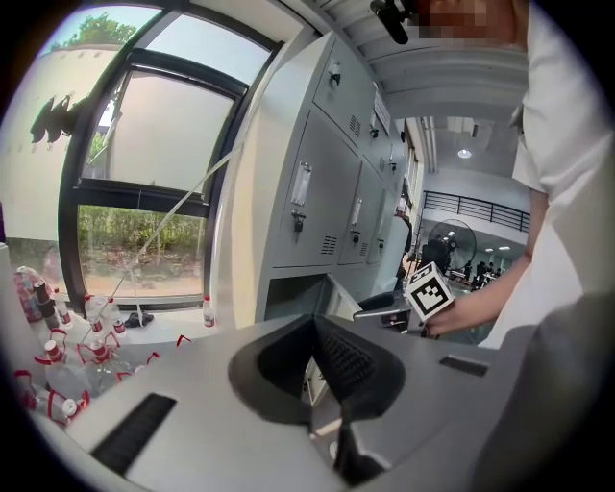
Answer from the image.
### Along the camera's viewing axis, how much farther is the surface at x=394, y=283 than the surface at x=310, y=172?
approximately 0.891 meters

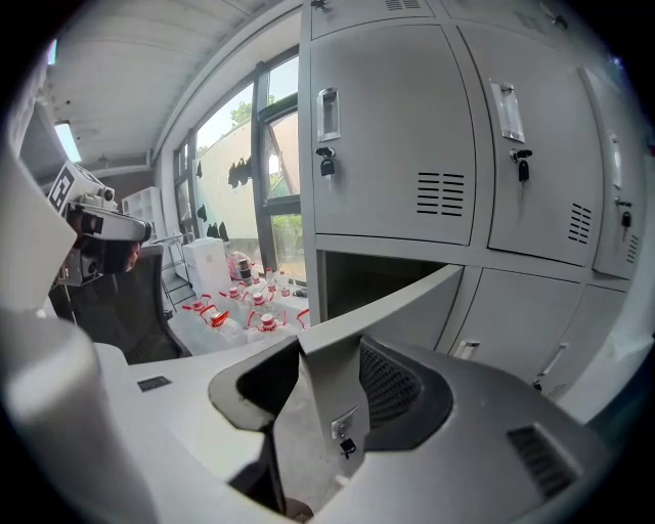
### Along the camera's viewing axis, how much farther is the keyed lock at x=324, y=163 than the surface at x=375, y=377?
approximately 0.145 meters

